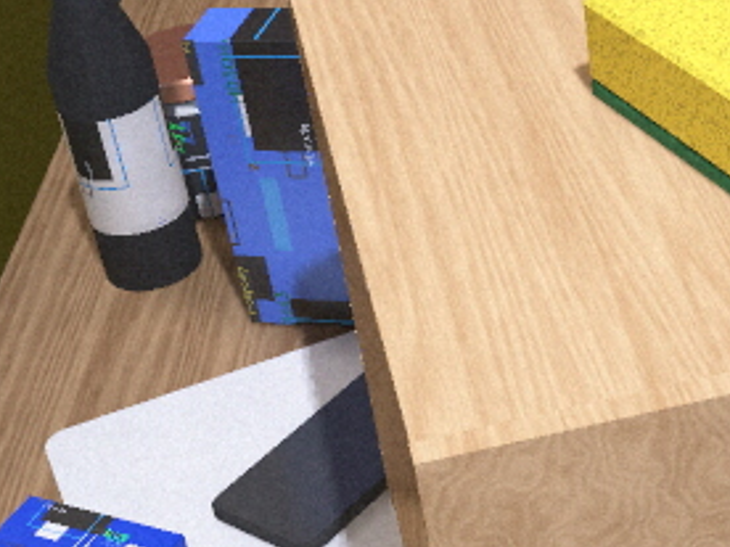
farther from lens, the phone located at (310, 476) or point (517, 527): phone located at (310, 476)
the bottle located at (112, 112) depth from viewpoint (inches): 40.5
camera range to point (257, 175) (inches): 38.6
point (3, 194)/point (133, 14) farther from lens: point (3, 194)
